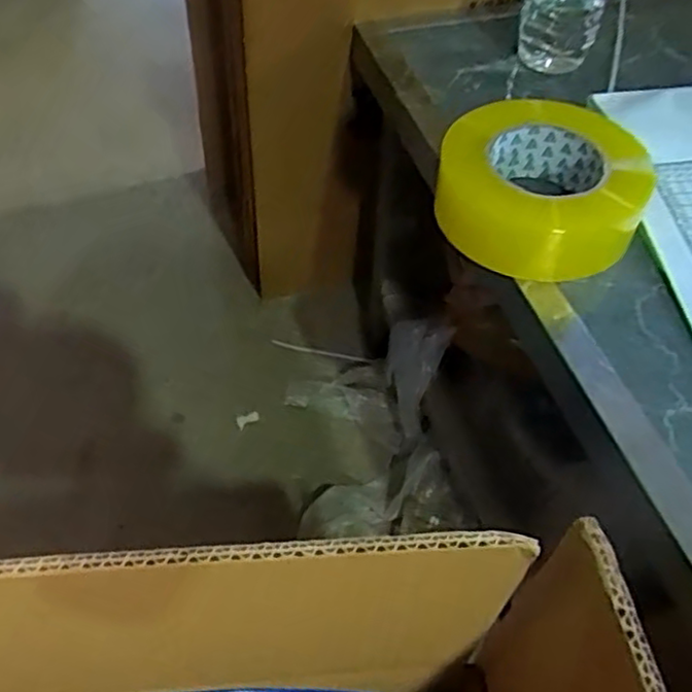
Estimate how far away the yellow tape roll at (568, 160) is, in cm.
49.4
